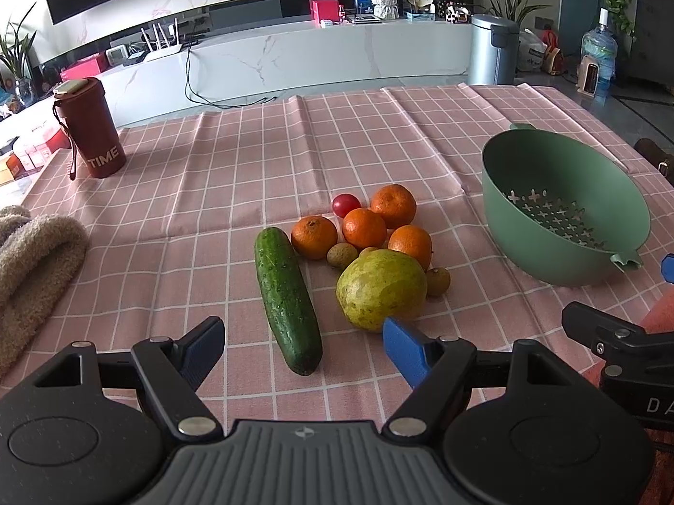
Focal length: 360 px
> Does the cucumber have a width below 2.8 inches? Return JSON.
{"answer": true}
> Which direction, right or left, gets the fuzzy beige hat over to the cucumber? Return JSON.
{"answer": "right"}
